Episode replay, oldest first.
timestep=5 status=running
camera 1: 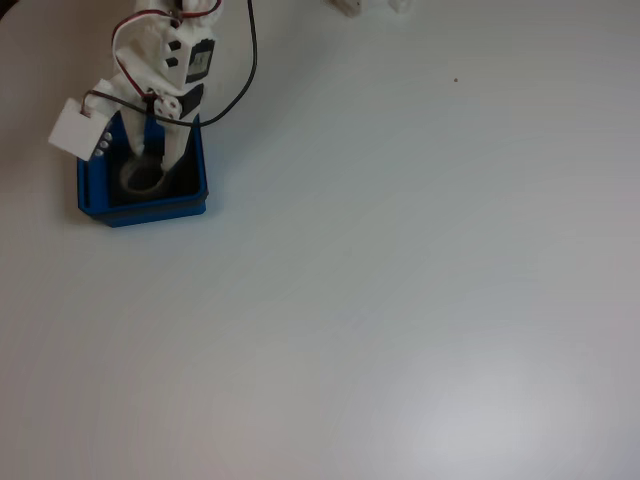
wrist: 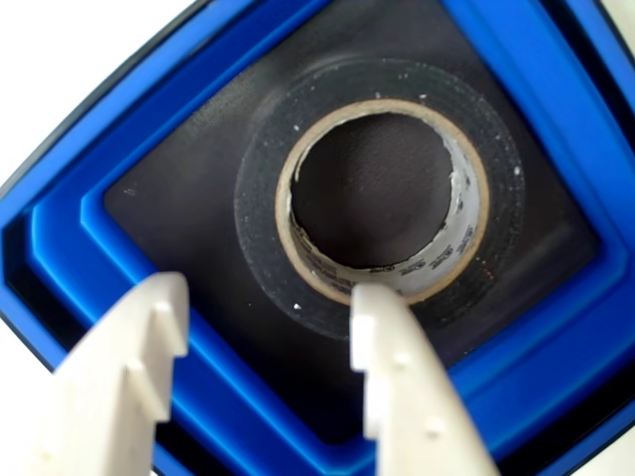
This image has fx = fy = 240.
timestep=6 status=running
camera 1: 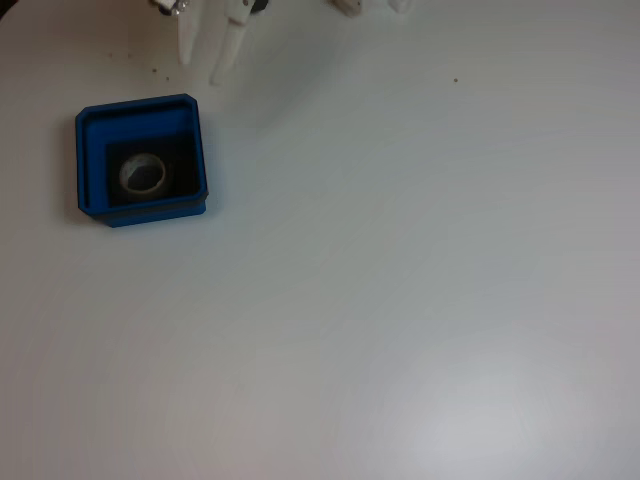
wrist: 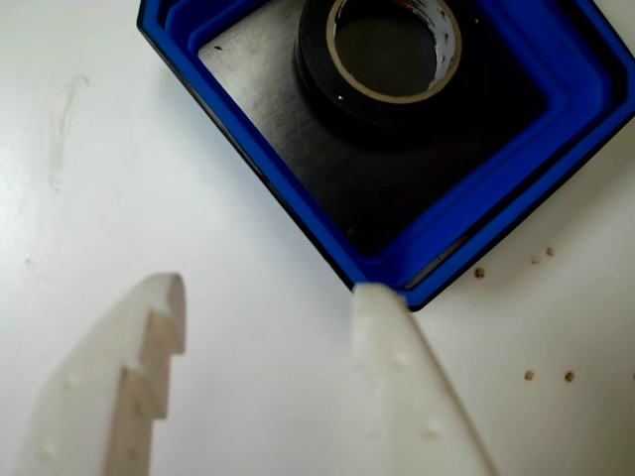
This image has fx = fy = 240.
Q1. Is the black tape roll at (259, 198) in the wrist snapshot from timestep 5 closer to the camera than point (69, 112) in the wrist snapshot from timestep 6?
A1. Yes.

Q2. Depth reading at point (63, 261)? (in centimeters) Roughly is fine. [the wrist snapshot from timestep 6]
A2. 14

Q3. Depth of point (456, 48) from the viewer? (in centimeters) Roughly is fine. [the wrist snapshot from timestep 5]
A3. 12

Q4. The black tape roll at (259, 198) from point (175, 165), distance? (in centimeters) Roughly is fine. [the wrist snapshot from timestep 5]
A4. 5

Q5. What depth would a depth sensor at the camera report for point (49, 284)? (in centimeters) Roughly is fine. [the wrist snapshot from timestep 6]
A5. 14

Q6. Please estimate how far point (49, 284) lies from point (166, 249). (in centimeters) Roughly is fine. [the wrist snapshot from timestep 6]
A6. 7

